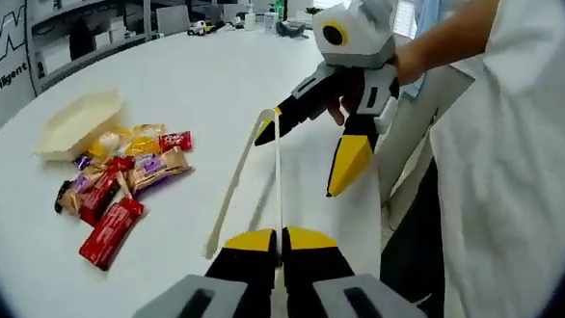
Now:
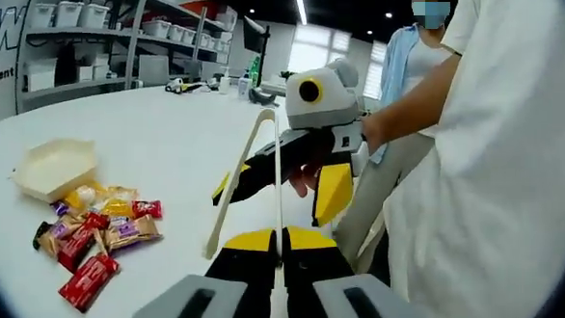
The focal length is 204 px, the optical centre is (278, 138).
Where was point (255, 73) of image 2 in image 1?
[280, 7]
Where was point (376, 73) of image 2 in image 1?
[406, 10]
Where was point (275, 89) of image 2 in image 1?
[302, 24]
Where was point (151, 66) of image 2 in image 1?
[170, 18]
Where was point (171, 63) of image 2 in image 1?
[190, 11]
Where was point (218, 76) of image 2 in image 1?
[242, 15]
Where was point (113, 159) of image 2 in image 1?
[137, 103]
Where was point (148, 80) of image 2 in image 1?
[169, 30]
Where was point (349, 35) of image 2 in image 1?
out of view
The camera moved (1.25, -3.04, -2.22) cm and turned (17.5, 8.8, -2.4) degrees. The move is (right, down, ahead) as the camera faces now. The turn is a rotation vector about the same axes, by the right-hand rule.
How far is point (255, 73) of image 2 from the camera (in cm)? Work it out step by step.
Match in image 1: (280, 7)
Lens distortion: too large to triangulate
Depth ≈ 141.2 cm
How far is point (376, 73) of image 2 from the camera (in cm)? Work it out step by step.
Match in image 1: (406, 10)
Lens distortion: too large to triangulate
Depth ≈ 526.1 cm
